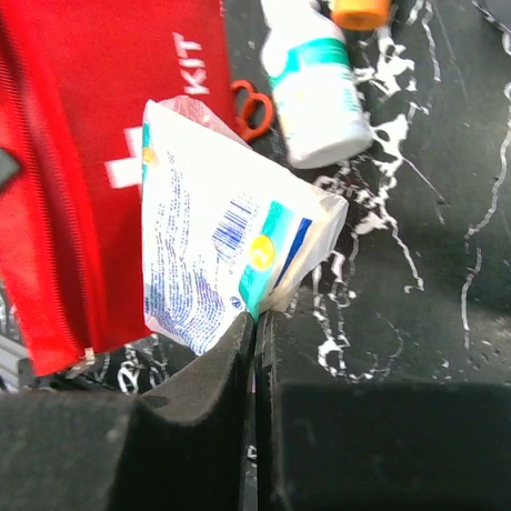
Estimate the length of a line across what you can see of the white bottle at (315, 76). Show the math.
Actual size ≈ 4.2 cm
Opposite edges: (272, 89), (350, 67)
Size in the image = √((350 − 272)² + (89 − 67)²) = 81 px
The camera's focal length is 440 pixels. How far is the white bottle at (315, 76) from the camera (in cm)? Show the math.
Distance = focal length × actual size / size in the image = 440 × 4.2 / 81 = 22.8 cm
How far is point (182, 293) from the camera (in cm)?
16.4
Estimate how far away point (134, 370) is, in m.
0.404
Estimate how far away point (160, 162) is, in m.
0.144
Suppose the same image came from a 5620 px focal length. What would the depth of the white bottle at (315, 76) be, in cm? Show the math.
Distance = focal length × actual size / size in the image = 5620 × 4.2 / 81 = 291.4 cm
